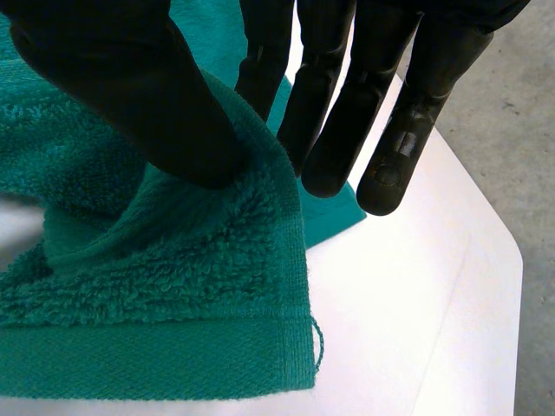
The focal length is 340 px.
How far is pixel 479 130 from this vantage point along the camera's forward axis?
0.575 m

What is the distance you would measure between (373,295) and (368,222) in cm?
7.0

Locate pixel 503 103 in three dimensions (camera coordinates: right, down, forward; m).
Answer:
(0.368, -0.163, 0.543)

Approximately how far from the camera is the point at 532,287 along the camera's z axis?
62.2 centimetres

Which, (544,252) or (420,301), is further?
(544,252)

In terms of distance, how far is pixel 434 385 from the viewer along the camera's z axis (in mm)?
284

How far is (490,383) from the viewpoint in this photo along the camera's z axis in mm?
343

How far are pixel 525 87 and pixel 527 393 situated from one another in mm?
616

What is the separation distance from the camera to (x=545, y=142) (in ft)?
1.742

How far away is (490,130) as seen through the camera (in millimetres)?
567

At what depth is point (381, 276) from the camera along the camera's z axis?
29.6cm

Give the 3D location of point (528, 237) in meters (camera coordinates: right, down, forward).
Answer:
(0.447, 0.056, 0.594)

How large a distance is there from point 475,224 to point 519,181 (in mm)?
146

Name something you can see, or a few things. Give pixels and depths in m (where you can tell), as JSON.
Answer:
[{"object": "white counter", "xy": [408, 303], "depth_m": 0.304}, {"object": "flat woven hem", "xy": [157, 359]}, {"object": "green towel", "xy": [174, 287]}, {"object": "short loose thread", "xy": [321, 342]}]

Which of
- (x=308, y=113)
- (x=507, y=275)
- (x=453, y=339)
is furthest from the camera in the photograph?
(x=507, y=275)

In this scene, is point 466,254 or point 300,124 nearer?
point 300,124

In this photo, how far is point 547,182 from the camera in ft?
1.801
